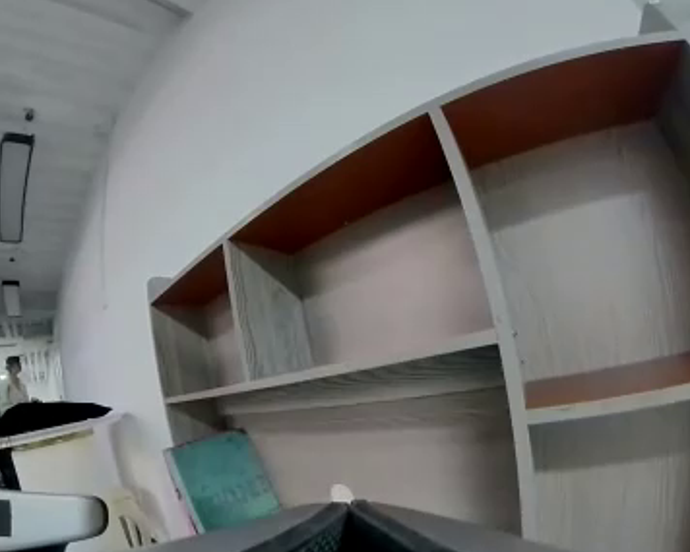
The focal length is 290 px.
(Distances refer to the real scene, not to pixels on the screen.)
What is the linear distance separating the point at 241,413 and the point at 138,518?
100.6 cm

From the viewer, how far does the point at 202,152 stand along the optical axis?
0.771m

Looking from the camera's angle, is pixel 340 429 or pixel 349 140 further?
pixel 349 140

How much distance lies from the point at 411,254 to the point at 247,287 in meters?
0.231

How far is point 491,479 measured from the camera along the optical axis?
280 mm

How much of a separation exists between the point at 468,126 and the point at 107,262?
5.341 ft

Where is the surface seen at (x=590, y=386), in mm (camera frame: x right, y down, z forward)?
(215, 82, 197)

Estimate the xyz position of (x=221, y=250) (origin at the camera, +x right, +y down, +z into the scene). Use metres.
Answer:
(-0.186, -0.044, 0.440)

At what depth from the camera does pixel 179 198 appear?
0.819 m

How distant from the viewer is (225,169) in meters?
0.684

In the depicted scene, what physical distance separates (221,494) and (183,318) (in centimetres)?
38.9

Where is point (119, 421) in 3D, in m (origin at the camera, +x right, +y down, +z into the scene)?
(-1.131, 0.640, 1.105)

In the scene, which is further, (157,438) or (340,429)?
(157,438)

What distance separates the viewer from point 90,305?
4.886ft

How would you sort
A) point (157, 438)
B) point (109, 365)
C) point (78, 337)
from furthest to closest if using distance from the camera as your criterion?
point (78, 337)
point (109, 365)
point (157, 438)

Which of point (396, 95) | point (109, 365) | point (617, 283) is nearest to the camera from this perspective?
point (617, 283)

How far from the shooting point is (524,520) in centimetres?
15.5

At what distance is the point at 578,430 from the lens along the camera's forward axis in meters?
0.242

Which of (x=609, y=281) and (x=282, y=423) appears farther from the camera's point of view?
(x=282, y=423)

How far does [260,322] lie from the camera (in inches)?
15.89

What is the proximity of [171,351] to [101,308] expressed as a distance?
118.1 centimetres

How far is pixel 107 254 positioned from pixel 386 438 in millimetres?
1588

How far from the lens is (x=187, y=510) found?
1.221 feet
